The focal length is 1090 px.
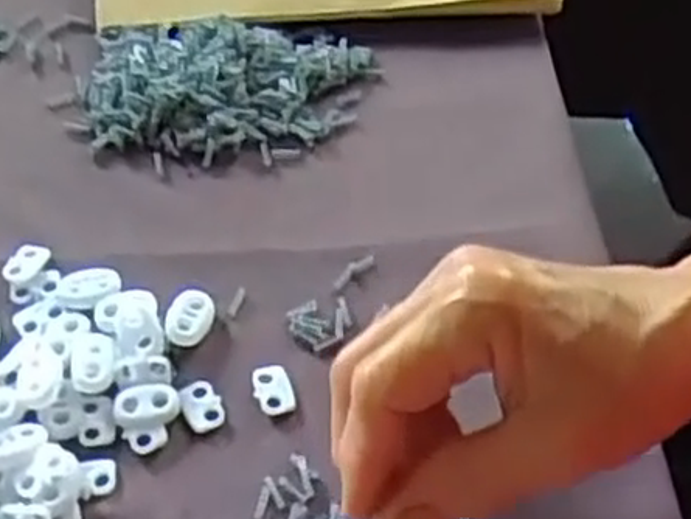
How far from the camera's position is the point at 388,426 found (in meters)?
0.297

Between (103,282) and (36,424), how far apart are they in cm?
6.2

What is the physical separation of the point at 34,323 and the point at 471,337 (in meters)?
0.183

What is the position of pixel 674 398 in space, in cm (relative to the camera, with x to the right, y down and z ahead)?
(9.1, 3.8, 29.6)

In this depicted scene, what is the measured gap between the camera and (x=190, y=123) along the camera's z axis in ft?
1.484

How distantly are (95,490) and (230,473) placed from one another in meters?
0.044

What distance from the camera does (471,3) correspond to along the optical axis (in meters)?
0.495

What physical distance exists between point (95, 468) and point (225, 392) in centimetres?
5.0

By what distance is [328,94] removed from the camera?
0.468 metres

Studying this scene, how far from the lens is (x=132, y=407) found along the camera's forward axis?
1.234 feet

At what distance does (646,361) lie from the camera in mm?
291

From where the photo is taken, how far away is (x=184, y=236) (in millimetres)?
426

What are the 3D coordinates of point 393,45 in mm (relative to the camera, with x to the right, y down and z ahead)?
(22, -96, 489)

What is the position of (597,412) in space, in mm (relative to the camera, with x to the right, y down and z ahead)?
(67, 41, 288)

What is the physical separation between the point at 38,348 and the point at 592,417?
0.651ft

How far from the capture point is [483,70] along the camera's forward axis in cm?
48.8

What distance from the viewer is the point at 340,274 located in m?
0.414

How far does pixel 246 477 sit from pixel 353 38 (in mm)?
212
